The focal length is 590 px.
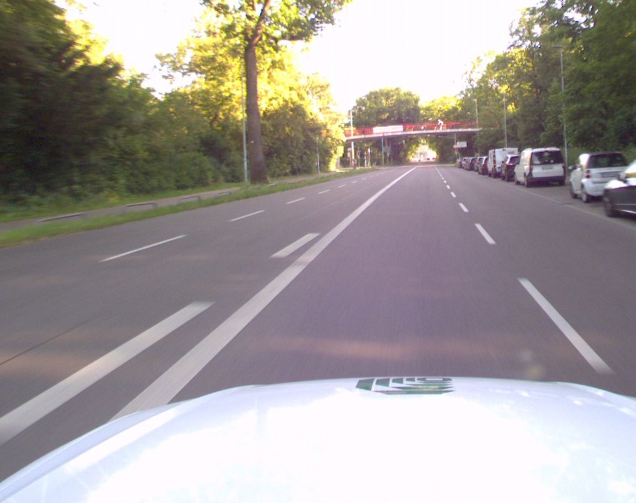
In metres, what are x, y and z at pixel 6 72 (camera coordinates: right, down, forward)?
(-9.60, -5.59, 19.05)

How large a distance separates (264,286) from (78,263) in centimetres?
393

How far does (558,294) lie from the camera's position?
6243 mm

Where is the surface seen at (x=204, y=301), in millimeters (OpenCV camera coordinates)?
(-1163, 483, 6603)

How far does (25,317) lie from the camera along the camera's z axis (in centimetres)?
639

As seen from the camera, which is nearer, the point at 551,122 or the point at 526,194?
the point at 526,194

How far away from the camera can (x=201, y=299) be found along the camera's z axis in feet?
22.4

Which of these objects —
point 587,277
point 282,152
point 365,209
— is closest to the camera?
point 587,277

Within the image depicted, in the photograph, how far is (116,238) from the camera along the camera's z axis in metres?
12.9

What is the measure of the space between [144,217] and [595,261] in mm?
13238

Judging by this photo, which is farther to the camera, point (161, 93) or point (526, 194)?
point (161, 93)

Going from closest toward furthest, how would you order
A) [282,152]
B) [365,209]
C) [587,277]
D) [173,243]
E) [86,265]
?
1. [587,277]
2. [86,265]
3. [173,243]
4. [365,209]
5. [282,152]

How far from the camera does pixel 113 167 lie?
27.1m

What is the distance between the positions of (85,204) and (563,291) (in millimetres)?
21465

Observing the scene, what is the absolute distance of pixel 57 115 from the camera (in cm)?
1939

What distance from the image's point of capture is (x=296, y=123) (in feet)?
184

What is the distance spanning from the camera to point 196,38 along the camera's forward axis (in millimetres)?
51094

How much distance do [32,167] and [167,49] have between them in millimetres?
28936

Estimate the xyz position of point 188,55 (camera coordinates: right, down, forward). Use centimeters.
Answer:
(-1018, -1548, 4658)

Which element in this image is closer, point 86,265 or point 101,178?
point 86,265

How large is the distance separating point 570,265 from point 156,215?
44.5ft

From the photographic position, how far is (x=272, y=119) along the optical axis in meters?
46.0

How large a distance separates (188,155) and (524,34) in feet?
99.4
